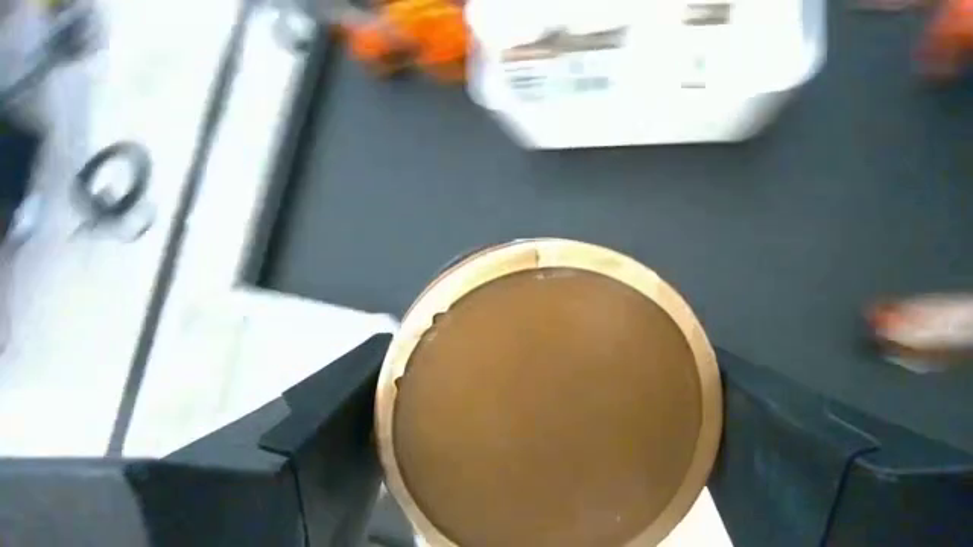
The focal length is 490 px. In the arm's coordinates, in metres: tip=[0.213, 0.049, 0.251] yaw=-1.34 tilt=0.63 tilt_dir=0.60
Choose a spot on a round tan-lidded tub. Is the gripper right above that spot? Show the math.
Round tan-lidded tub: pixel (548, 392)
Spot straight below the gripper: (536, 364)
Offset right in the image ≈ 0.007 m
Offset up in the image ≈ -0.006 m
Image right, in the arm's axes = (cos(yaw), sin(yaw)) = (cos(-1.34), sin(-1.34)) = (0.229, -0.973)
Image up, in the arm's axes = (-sin(yaw), cos(yaw)) = (0.973, 0.229)
Move = offset right × image right + offset up × image up = 0.007 × (0.229, -0.973) + (-0.006) × (0.973, 0.229) = (-0.004, -0.008) m
New position = tip + move = (0.213, 0.049) + (-0.004, -0.008) = (0.209, 0.041) m
Length of the move = √((-0.004)² + (-0.008)²) = 0.009 m
Lined up (within 0.02 m)? 0.009 < 0.02, so yes
